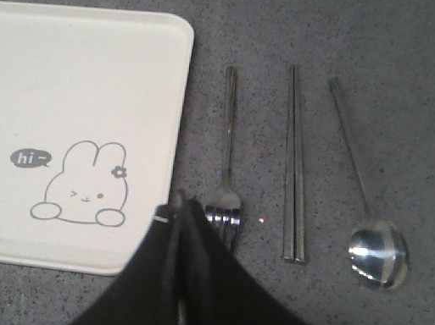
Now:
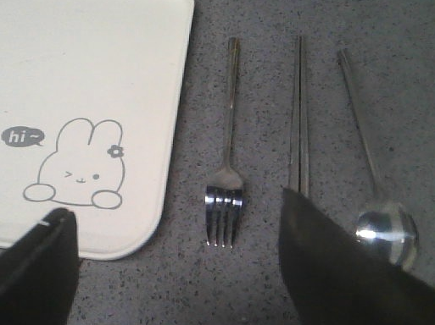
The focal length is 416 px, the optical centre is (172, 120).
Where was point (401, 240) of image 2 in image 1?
[392, 257]
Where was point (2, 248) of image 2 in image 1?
[9, 263]
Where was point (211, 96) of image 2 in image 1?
[210, 121]
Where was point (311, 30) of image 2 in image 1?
[304, 59]
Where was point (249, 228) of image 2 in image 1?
[247, 245]
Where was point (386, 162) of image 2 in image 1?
[376, 183]
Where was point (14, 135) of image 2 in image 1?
[23, 157]
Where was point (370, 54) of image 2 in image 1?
[359, 82]
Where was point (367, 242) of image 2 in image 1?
[360, 259]
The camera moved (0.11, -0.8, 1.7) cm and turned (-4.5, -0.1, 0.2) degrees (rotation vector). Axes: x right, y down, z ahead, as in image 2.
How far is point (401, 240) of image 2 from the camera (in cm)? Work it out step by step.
Match in image 1: (392, 257)
Lens distortion: small
Without the rotation = (392, 257) rotated by (4.5, 0.1, -0.2) degrees = (388, 221)
Shift in y = 221 - 240 = -19 px
Pixels from centre = 221 - 120 = 101 px
Depth = (focal length * move down - pixels from centre * move ahead) / shift = (416 * (-0.8) - 101 * 1.7) / (-19) = (-332.8 - 171.7) / (-19) = -504.5 / (-19) = 26.6 cm
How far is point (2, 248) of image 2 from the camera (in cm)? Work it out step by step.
Match in image 1: (9, 263)
Lens distortion: small
Without the rotation = (9, 263) rotated by (4.5, 0.1, -0.2) degrees = (14, 228)
Shift in y = 228 - 248 = -20 px
Pixels from centre = 228 - 120 = 108 px
Depth = (focal length * move down - pixels from centre * move ahead) / shift = (416 * (-0.8) - 108 * 1.7) / (-20) = (-332.8 - 183.6) / (-20) = -516.4 / (-20) = 25.8 cm
